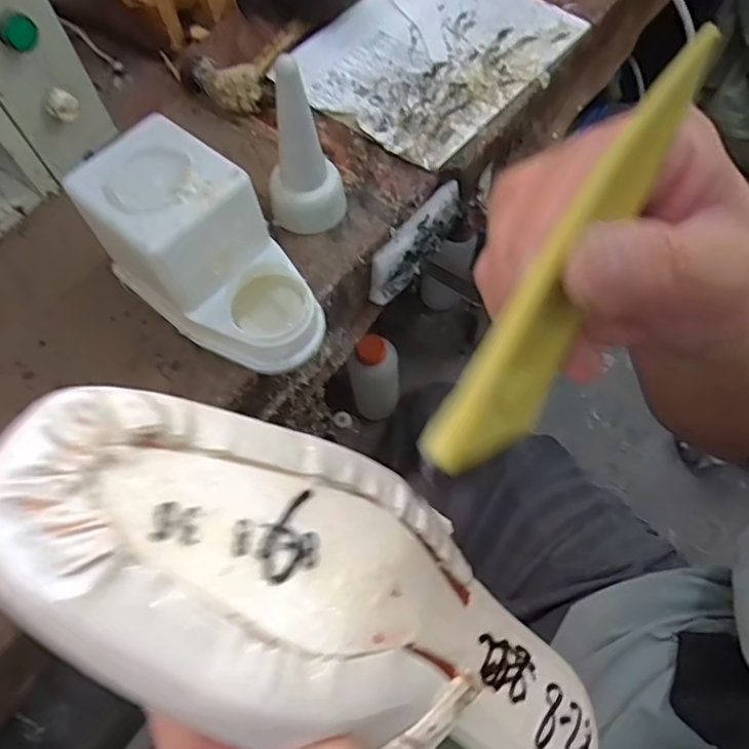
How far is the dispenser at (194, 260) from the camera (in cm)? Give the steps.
Opposite edges: (129, 129), (276, 375)
Physical size ~ 23.2 cm
Size in pixels = sqrt((276 - 129)**2 + (375 - 129)**2) = 287 px
Focal length ~ 580 px
Depth = focal length * physical size / size in pixels = 580 * 23.2 / 287 = 46.9 cm
